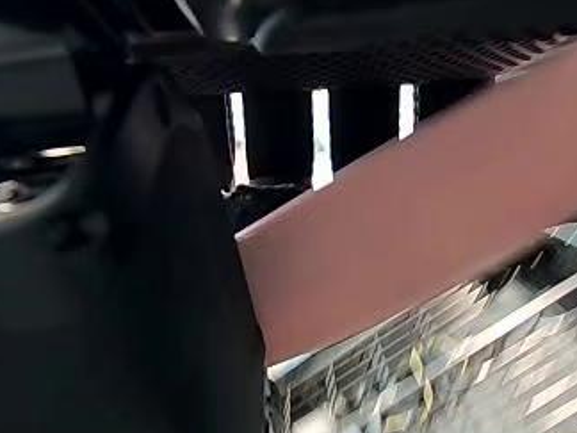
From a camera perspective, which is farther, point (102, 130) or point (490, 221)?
point (490, 221)

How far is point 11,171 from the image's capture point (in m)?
0.051

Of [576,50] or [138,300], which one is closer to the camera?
[138,300]

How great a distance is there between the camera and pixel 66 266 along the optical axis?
0.154 ft

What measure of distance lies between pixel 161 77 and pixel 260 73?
0.023 metres

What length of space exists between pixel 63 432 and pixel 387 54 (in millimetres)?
65

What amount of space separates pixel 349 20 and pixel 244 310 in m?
0.039

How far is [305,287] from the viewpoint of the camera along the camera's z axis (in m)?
0.085

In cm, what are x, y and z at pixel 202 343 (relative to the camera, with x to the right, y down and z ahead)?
(-1.0, 1.5, 6.1)

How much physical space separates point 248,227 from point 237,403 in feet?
0.104

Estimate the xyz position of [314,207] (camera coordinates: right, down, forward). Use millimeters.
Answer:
(4, -1, 85)

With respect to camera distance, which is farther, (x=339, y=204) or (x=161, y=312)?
(x=339, y=204)

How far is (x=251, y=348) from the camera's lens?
0.245 feet

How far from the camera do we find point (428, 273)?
0.087 metres

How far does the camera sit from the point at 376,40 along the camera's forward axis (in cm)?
6.2

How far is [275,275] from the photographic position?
85mm

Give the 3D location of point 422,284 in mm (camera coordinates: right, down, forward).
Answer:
(22, 11, 87)

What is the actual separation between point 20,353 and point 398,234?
55mm

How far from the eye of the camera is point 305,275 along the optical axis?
0.279 ft

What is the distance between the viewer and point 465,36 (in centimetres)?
6.4
